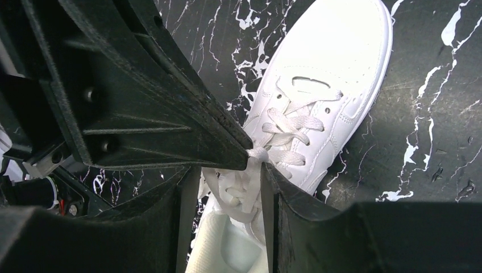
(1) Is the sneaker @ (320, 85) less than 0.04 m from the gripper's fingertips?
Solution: No
